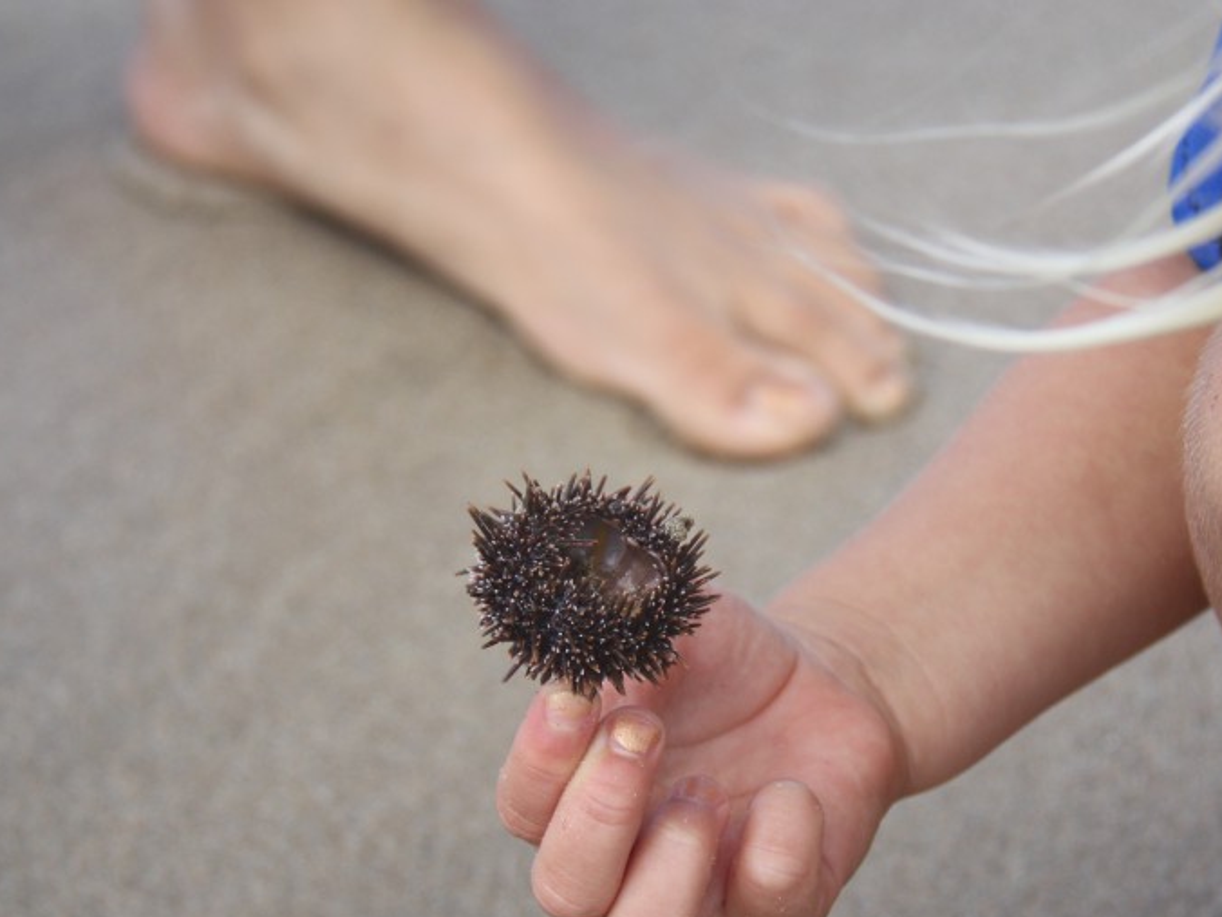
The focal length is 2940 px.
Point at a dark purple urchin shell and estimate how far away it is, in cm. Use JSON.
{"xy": [588, 583], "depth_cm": 53.6}
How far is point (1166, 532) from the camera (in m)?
0.648
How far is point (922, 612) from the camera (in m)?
0.625
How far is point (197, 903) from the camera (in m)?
0.713
